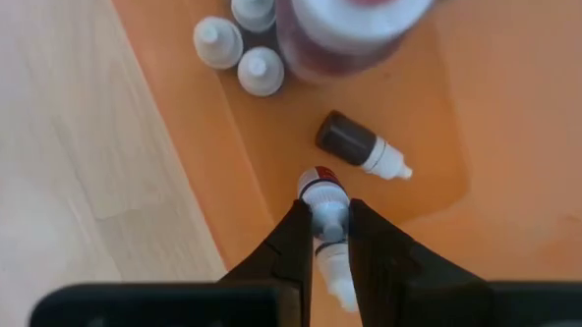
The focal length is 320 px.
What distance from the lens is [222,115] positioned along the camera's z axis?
0.153 metres

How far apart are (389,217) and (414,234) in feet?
0.058

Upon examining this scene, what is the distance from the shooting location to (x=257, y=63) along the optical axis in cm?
11.0

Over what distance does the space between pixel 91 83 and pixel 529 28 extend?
8.40 inches

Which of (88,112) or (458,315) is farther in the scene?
(88,112)

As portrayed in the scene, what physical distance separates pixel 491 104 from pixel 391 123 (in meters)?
0.054

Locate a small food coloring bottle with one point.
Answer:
(319, 184)

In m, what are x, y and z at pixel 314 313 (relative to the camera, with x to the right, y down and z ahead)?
(0.013, 0.084, 0.175)

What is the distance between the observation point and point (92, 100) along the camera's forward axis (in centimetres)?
14.9

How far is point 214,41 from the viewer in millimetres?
107

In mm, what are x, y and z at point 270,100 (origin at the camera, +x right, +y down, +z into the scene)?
(-10, -30, 154)

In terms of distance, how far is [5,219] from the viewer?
0.157 meters

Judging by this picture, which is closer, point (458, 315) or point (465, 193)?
point (458, 315)

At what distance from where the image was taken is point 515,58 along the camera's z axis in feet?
0.518

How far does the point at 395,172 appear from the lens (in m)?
0.150

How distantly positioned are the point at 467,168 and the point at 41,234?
22.0cm

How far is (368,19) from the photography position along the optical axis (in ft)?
0.205
